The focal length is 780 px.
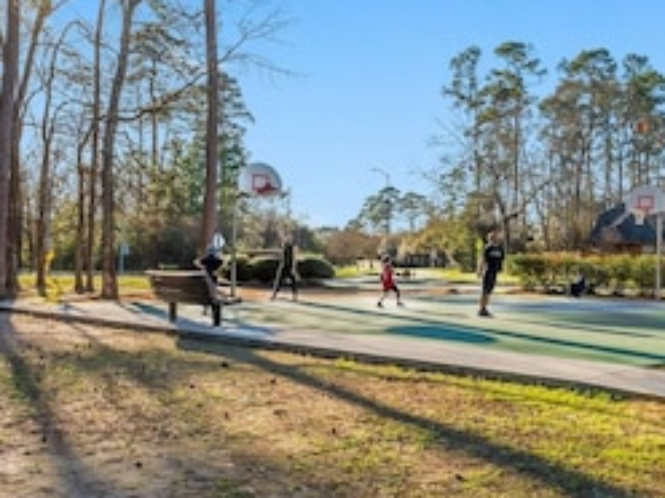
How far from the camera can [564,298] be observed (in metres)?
21.2

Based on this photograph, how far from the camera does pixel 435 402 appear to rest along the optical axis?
6.68m

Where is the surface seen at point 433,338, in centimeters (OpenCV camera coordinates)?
(148, 128, 1095)

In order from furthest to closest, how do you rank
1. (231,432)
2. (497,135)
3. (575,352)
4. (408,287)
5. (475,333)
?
(497,135) > (408,287) > (475,333) > (575,352) > (231,432)

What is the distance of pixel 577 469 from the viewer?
4.51 meters

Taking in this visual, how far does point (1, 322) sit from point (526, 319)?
9109mm

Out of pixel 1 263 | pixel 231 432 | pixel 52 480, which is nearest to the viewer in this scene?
pixel 52 480

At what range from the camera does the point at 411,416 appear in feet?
20.4

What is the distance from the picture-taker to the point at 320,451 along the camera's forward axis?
17.4 ft

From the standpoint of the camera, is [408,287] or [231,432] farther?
[408,287]

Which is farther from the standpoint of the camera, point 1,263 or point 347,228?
point 347,228

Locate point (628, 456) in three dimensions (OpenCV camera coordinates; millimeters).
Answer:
(1910, 1341, 4724)

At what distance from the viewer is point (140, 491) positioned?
181 inches

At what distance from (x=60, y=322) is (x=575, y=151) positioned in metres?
35.7

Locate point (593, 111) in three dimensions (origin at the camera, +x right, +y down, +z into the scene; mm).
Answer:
(15323, -8045, 43481)

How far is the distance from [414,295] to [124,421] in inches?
645

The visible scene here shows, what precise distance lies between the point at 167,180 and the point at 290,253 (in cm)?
1478

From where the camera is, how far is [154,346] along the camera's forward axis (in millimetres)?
11201

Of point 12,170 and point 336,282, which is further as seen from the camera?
point 336,282

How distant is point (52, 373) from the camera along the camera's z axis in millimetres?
8860

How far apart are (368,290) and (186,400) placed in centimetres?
1806

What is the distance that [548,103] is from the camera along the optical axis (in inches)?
1658

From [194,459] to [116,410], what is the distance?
1.82m
